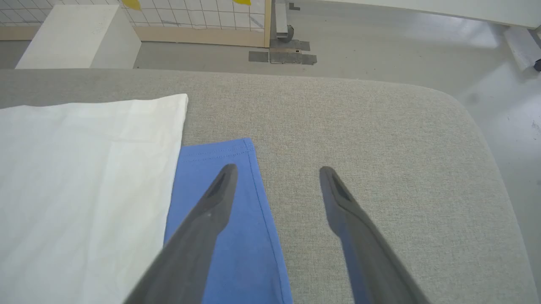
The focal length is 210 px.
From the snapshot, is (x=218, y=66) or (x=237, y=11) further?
(x=218, y=66)

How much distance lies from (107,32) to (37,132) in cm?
50.4

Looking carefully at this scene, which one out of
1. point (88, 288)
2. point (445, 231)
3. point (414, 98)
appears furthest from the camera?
point (414, 98)

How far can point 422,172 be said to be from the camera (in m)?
0.24

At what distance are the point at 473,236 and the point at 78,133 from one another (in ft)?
1.46

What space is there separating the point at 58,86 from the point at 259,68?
54.2 cm

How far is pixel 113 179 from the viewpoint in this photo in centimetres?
20.3

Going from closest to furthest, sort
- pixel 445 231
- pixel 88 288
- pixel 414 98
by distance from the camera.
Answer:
pixel 88 288
pixel 445 231
pixel 414 98

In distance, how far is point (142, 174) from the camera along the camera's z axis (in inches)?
8.13

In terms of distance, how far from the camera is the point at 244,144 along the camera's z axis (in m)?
0.23

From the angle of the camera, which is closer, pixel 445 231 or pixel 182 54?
pixel 445 231

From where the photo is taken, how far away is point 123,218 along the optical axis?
7.49 inches

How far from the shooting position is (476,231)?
220 mm

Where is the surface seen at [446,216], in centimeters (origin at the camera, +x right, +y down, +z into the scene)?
(19.1, 7.1, 22.1)

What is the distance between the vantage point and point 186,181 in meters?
0.21

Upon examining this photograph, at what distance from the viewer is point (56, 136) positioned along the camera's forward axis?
216 millimetres

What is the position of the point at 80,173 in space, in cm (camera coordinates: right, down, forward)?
(-19.2, 2.2, 20.3)

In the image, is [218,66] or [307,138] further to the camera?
[218,66]

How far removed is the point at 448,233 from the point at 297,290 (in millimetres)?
172

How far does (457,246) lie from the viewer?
211 mm

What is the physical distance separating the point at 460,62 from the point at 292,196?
100.7 centimetres

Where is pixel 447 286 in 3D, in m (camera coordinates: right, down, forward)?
(0.174, 0.132, 0.196)

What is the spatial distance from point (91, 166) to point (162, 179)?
7.5 centimetres
